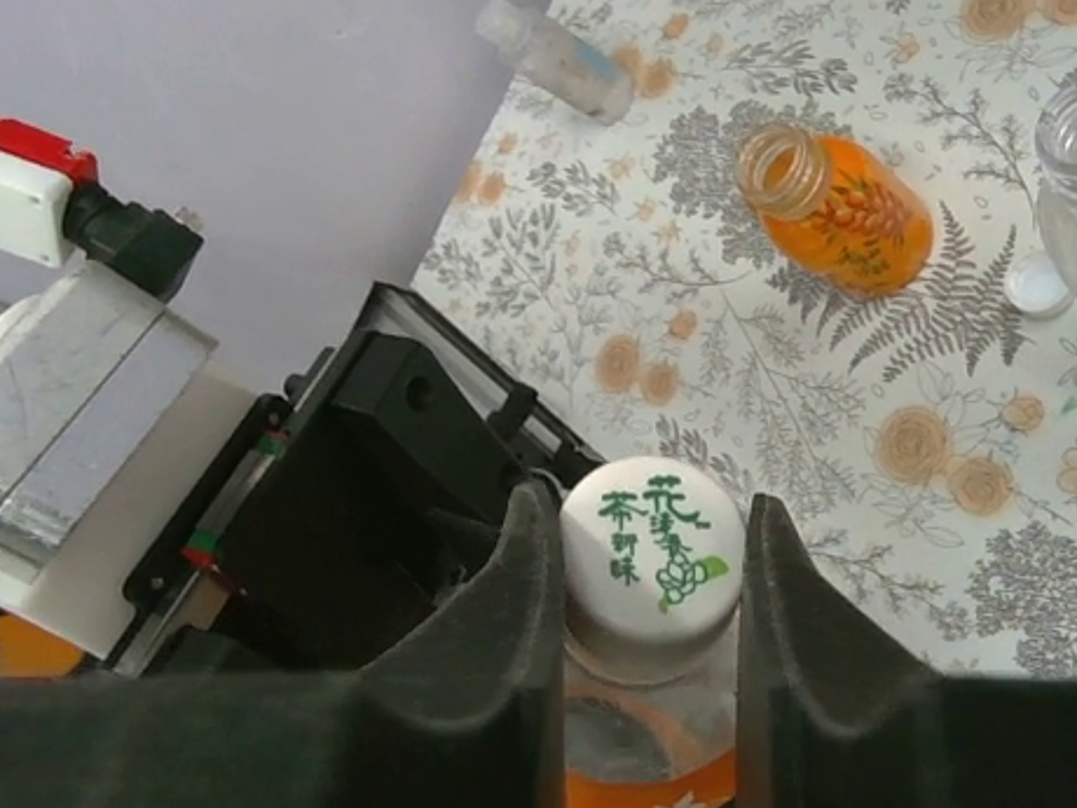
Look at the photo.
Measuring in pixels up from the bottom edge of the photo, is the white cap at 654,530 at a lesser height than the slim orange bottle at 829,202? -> yes
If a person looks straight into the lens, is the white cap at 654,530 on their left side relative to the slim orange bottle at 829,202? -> no
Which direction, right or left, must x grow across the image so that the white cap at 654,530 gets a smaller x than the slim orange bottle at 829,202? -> right
